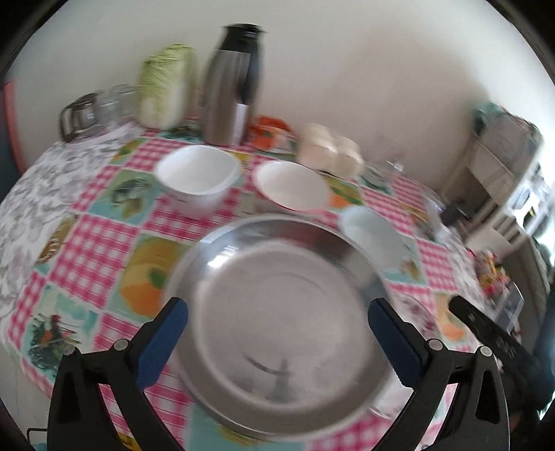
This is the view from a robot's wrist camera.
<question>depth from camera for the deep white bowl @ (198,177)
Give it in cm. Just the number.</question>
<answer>32.1</answer>
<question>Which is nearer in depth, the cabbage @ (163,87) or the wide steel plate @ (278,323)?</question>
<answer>wide steel plate</answer>
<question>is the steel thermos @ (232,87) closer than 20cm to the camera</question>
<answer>no</answer>
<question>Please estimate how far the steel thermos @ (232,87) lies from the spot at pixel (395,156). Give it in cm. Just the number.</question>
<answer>38.0</answer>
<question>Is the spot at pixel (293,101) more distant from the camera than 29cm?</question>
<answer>yes</answer>
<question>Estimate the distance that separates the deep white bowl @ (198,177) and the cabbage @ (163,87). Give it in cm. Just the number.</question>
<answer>23.7</answer>
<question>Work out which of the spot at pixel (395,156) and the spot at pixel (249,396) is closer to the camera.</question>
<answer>spot at pixel (249,396)</answer>
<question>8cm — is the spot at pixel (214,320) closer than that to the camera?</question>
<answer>no</answer>
